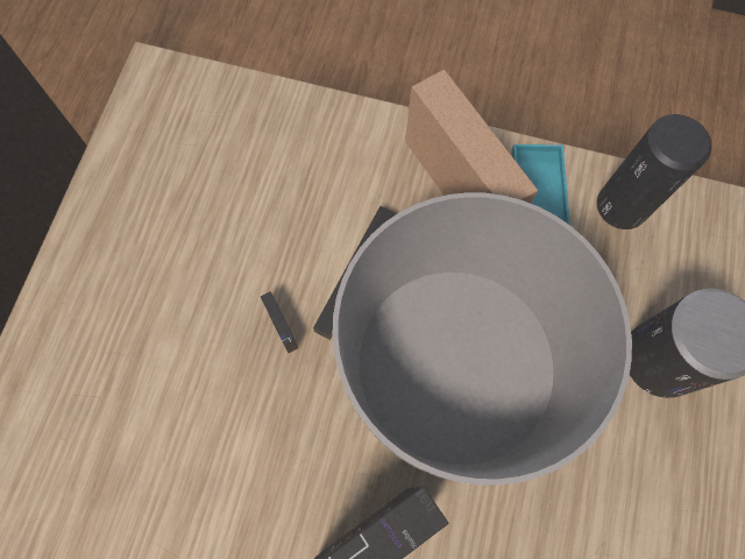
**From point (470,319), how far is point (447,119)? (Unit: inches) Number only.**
7.4

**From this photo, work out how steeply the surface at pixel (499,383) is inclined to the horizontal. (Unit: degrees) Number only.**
0

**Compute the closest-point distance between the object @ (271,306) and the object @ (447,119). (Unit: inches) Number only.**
7.9

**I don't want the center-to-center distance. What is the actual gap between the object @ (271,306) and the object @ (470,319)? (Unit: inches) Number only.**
1.9

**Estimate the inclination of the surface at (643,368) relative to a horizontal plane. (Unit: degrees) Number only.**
90

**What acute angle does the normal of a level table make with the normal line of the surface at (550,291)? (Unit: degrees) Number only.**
82

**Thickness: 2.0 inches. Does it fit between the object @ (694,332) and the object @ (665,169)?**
Yes.

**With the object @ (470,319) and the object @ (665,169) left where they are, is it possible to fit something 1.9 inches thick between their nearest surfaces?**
Yes.

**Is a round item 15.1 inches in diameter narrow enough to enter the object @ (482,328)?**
No.

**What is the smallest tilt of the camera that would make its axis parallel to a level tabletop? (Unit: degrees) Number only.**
72

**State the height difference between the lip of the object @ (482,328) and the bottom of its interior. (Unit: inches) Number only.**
5.4

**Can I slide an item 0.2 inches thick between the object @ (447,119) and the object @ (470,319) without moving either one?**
Yes.

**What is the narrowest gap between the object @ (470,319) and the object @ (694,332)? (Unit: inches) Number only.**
1.9

